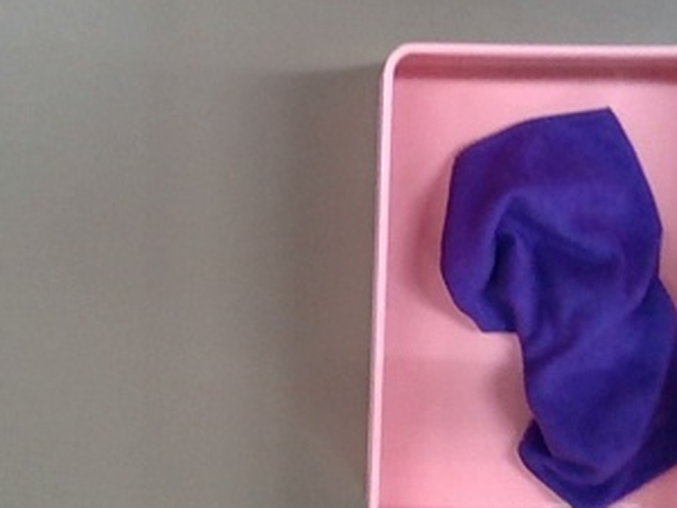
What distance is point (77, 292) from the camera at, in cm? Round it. 56 centimetres.
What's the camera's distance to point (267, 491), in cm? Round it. 60 centimetres.
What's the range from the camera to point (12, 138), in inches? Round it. 21 inches.
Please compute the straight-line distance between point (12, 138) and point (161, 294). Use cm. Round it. 14 centimetres.
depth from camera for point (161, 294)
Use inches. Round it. 22 inches.
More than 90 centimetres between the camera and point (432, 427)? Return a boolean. False
